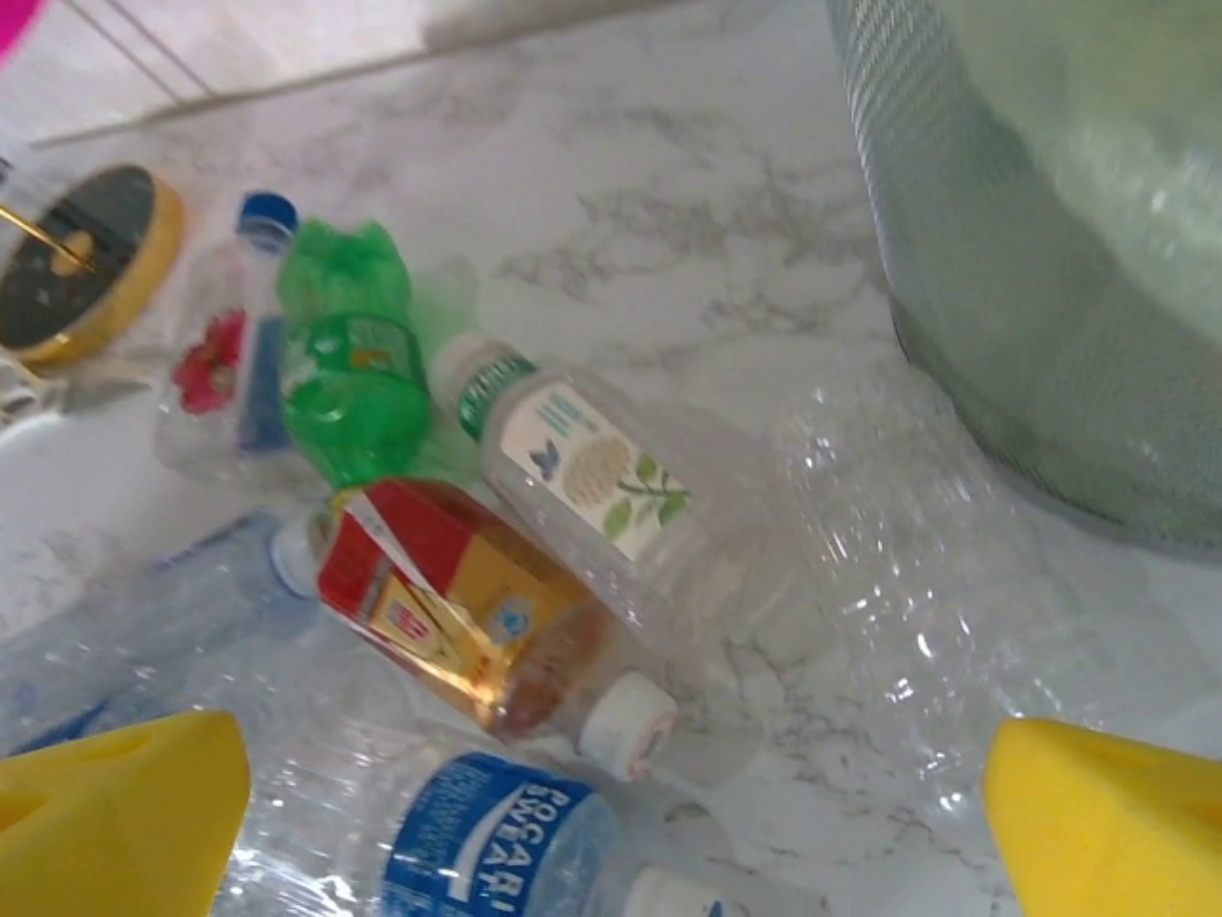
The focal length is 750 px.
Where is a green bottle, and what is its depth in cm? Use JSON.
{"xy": [358, 415], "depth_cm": 30.6}
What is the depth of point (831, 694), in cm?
24.3
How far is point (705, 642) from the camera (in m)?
0.26
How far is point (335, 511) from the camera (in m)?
0.30
